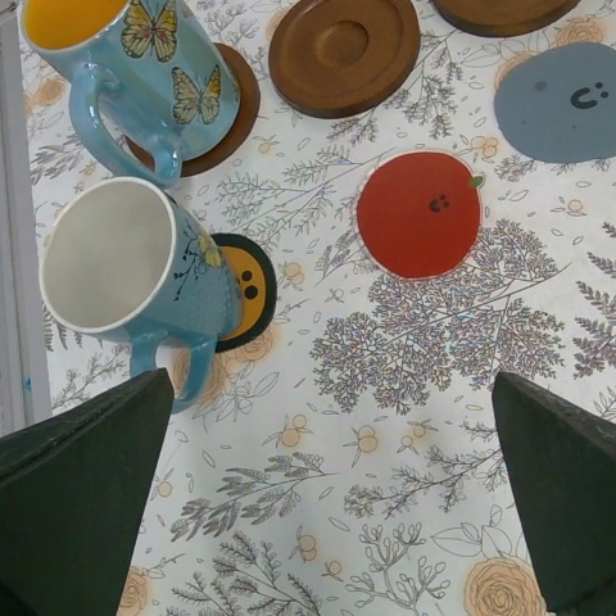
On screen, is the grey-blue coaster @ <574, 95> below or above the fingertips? The grey-blue coaster @ <574, 95> appears above the fingertips in the image.
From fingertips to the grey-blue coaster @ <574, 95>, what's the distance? The gap is 28.2 cm.
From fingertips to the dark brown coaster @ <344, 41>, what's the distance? The gap is 32.1 cm.
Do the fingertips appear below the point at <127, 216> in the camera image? Yes.
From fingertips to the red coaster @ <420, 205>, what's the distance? The gap is 22.1 cm.
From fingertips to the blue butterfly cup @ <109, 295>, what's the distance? The gap is 20.4 cm.
